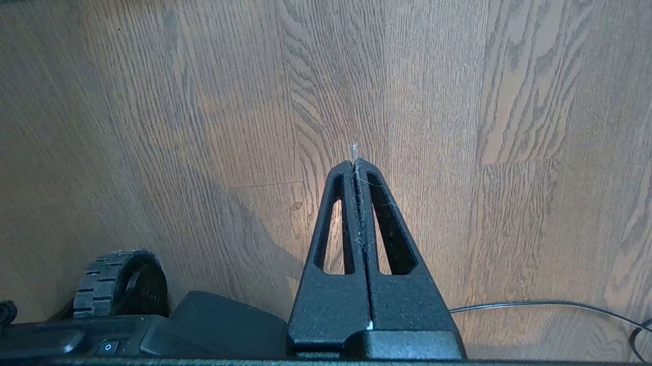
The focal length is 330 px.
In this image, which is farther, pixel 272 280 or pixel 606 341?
pixel 606 341

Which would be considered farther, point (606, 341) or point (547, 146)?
point (606, 341)

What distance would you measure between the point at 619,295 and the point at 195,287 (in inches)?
29.03

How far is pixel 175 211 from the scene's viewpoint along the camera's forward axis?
1.653 feet

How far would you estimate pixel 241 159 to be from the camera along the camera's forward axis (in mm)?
469

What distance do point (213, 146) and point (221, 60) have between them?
0.117 meters

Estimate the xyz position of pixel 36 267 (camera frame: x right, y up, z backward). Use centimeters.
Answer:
(-48.8, -13.6, -54.9)

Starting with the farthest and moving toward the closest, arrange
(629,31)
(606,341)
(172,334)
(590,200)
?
1. (606,341)
2. (590,200)
3. (629,31)
4. (172,334)

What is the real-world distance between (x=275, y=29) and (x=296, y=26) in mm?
26

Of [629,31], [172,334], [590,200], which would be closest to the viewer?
[172,334]

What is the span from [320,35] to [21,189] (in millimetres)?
498

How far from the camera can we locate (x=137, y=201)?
49.8 centimetres

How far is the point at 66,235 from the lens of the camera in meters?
0.523

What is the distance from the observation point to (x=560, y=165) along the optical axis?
1.529 ft

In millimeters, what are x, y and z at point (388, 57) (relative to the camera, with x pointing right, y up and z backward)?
(78, 162, -409)

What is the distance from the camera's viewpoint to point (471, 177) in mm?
471

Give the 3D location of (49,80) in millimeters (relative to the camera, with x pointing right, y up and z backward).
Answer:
(-362, 140, -425)

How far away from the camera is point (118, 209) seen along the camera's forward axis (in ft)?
1.654

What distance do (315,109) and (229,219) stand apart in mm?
218

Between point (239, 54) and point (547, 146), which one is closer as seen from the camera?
point (239, 54)

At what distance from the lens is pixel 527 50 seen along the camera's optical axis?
1.324 ft

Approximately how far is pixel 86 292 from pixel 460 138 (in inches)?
21.25

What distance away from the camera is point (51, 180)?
48.4 cm
